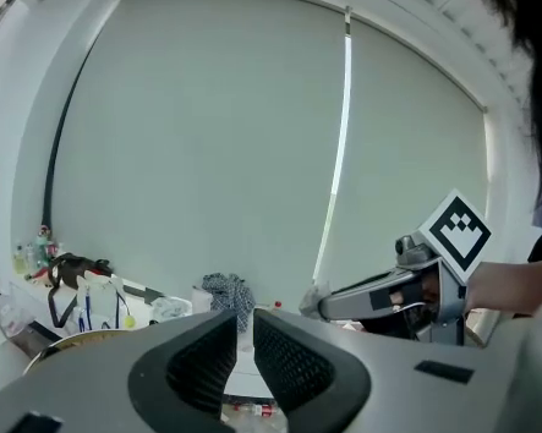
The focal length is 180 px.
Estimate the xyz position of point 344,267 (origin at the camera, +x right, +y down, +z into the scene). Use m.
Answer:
(0.397, 0.270, 0.961)

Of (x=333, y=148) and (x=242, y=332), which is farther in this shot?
(x=333, y=148)

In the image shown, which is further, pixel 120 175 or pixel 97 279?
pixel 120 175

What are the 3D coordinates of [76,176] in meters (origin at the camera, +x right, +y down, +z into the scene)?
(-1.119, -0.240, 0.721)

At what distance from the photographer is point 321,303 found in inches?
7.51

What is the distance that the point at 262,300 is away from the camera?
2.969ft

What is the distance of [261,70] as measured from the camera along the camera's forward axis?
2.720 ft

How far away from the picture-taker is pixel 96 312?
1.891ft

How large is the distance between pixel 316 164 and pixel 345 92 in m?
0.475

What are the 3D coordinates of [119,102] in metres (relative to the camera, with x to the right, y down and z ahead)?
(-0.824, -0.654, 0.728)

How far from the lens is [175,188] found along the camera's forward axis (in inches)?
31.95

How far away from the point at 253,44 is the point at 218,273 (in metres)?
1.258

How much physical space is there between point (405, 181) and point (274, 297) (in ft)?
3.266

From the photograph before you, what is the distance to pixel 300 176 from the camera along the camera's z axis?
35.09 inches

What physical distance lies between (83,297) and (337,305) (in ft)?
3.387

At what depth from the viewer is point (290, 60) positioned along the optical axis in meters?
0.847

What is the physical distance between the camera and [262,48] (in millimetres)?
820

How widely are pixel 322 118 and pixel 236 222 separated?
68.8 cm

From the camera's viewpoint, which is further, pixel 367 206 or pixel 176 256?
pixel 367 206

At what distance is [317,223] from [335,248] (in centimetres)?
17.4

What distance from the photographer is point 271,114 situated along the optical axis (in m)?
0.852
